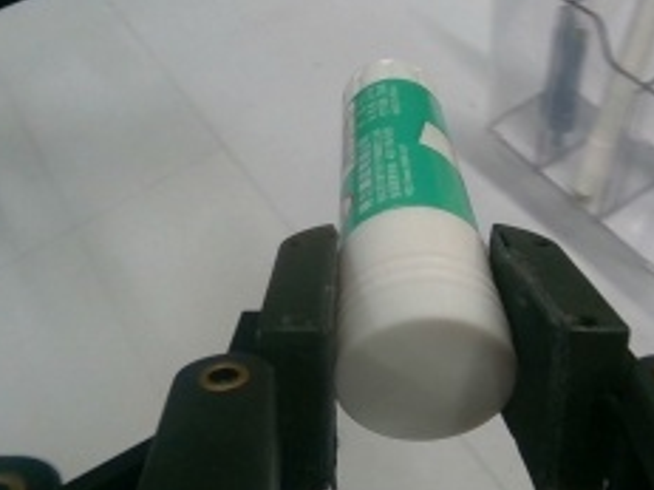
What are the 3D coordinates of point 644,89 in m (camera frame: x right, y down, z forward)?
(0.114, -0.056, 0.215)

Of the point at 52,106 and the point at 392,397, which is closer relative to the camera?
the point at 392,397

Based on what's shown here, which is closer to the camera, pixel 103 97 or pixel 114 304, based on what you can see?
pixel 114 304

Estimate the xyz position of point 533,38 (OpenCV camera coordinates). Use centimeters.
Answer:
(8.8, -8.8, 25.7)

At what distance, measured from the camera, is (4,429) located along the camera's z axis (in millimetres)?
277

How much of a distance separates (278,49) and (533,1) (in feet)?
0.649

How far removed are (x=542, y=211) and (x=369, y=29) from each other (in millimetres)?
179

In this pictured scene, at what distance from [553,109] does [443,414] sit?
8.64 inches

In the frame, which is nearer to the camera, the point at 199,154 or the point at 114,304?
the point at 114,304

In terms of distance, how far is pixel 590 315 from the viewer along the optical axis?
73mm

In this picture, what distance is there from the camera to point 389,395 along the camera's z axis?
86 millimetres

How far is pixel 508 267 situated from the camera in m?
0.089

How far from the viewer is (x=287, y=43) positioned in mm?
405

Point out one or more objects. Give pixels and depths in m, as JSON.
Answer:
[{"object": "green label", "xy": [400, 157], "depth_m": 0.123}]

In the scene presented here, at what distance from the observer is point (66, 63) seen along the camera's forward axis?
16.86 inches

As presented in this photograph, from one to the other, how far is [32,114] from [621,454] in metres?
0.413

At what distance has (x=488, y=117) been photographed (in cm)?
32.6

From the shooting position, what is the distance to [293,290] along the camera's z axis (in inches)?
3.30
